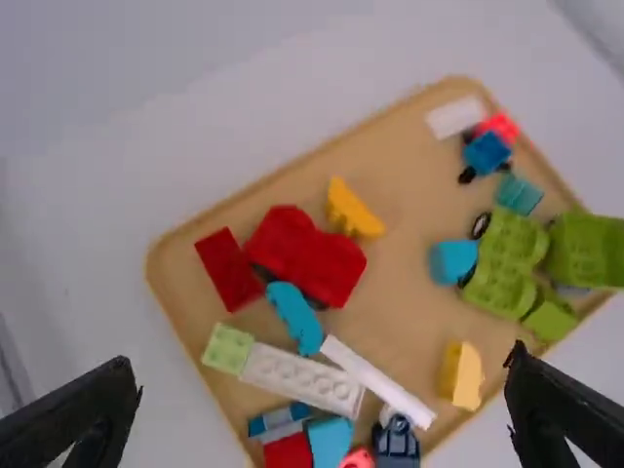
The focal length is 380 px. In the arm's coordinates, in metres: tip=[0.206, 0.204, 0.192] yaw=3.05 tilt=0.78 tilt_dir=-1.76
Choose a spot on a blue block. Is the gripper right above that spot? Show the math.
Blue block: pixel (293, 309)
Where the gripper would land: (295, 367)
Error right in the image ≈ -0.002 m
Error up in the image ≈ 0.042 m
Image right, in the arm's axes = (cos(yaw), sin(yaw)) = (cos(3.05), sin(3.05)) = (-0.996, 0.091)
Image up, in the arm's axes = (-sin(yaw), cos(yaw)) = (-0.091, -0.996)
Move = error right × image right + error up × image up = -0.002 × (-0.996, 0.091) + 0.042 × (-0.091, -0.996) = (-0.002, -0.042) m
Target = tip + move = (0.206, 0.204) + (-0.002, -0.042) = (0.204, 0.162) m
Length of the move = √((-0.002)² + (-0.042)²) = 0.042 m
Lined up (within 0.02 m)? 0.042 ≥ 0.02, so no
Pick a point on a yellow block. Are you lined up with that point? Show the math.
Yellow block: pixel (349, 214)
Where the gripper would land: (295, 367)
Error right in the image ≈ 0.043 m
Error up in the image ≈ 0.121 m
Image right, in the arm's axes = (cos(yaw), sin(yaw)) = (cos(3.05), sin(3.05)) = (-0.996, 0.091)
Image up, in the arm's axes = (-sin(yaw), cos(yaw)) = (-0.091, -0.996)
Move = error right × image right + error up × image up = 0.043 × (-0.996, 0.091) + 0.121 × (-0.091, -0.996) = (-0.054, -0.117) m
Target = tip + move = (0.206, 0.204) + (-0.054, -0.117) = (0.152, 0.087) m
Length of the move = √((-0.054)² + (-0.117)²) = 0.129 m
Lined up (within 0.02 m)? 0.129 ≥ 0.02, so no
